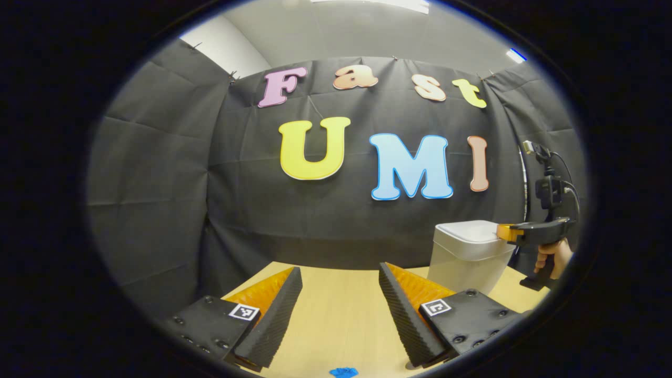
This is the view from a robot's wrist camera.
> How far away from the viewer does the wooden table near (x=336, y=310) sit?
Roughly 40.4 centimeters.
> Am I right that the white desktop garbage bin near (x=467, y=255) is closer to the camera than the point at (x=197, y=145), or not? (Y/N)
Y.
> Checking: how far is the wooden table near (x=336, y=310) from the point at (x=399, y=206)?
Roughly 54.8 centimeters.
> does the point at (x=316, y=227) sit further than 100 centimeters away from the lens
(Y/N)
N.
> From the camera, how far is the point at (x=233, y=139)?
Roughly 80.5 centimeters.
> the depth at the point at (x=379, y=135)?
Roughly 71.9 centimeters.
> What depth does the camera see the point at (x=399, y=206) at?
Roughly 71.2 centimeters.
> How far from the camera would you say the point at (x=358, y=103) is?
Roughly 75.0 centimeters.
